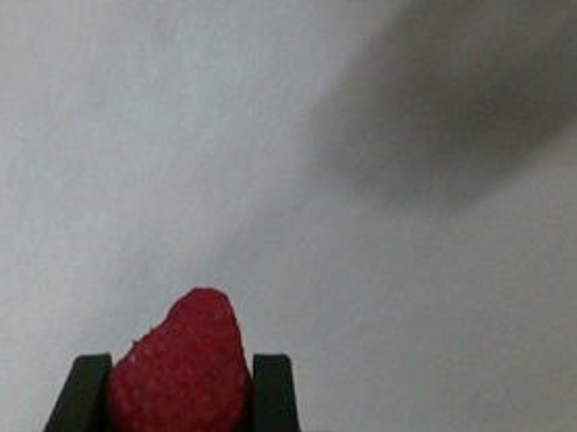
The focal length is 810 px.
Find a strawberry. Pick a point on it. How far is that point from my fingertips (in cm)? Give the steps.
Where the fingertips would meet: pixel (182, 397), depth ≈ 16.4 cm
Strawberry: pixel (177, 393), depth ≈ 14.2 cm
Forward = object depth − fingertip depth = 14.2 − 16.4 = -2.2 cm
Right of the fingertips ≈ 0.1 cm
Down from the fingertips ≈ -0.9 cm
Distance = √(forward² + right² + down²) = √((-2.2)² + 0.1² + (-0.9)²) = 2.4 cm
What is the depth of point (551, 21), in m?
0.17
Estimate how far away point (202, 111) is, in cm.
20.4
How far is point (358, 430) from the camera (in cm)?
23.3
